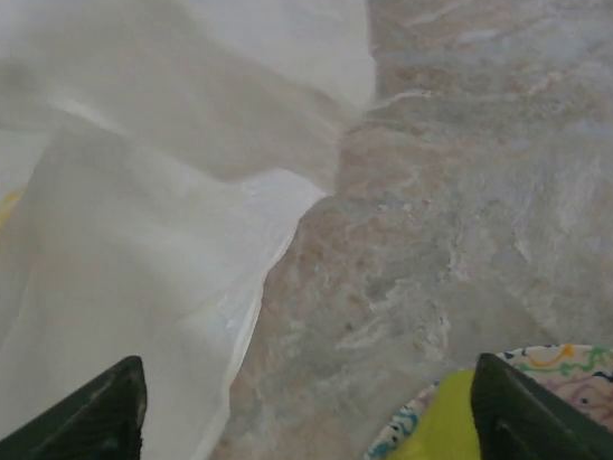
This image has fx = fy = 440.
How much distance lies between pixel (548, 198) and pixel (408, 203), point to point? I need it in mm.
around 88 millimetres

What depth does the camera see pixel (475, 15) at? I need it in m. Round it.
around 0.37 metres

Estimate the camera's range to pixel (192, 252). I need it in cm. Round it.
around 28 centimetres

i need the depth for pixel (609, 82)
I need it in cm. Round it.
around 31 centimetres

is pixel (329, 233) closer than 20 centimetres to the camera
no

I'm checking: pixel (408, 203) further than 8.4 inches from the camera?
yes

